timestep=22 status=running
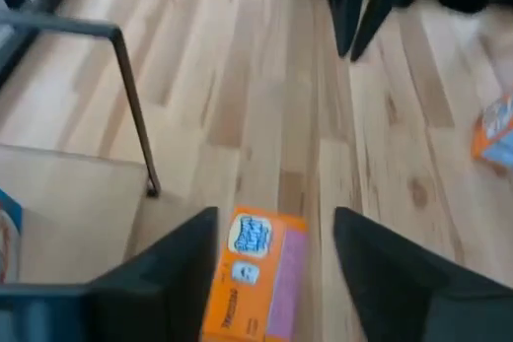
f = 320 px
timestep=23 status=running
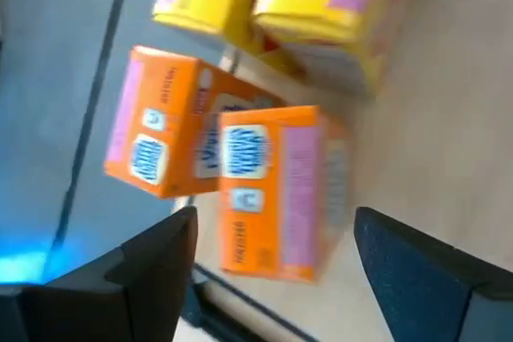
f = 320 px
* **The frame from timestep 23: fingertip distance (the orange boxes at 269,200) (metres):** 0.01
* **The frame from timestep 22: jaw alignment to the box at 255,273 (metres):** left: 0.01 / down: 0.05
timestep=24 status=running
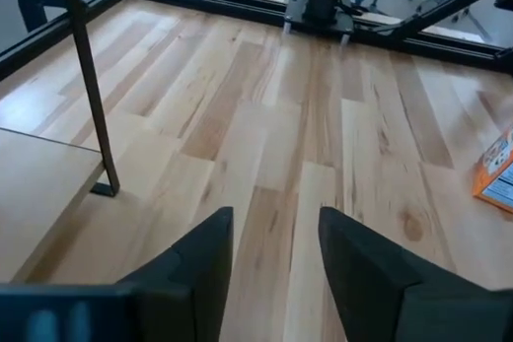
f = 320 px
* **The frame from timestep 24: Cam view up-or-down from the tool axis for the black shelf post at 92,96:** up
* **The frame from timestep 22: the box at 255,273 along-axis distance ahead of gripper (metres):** 0.04
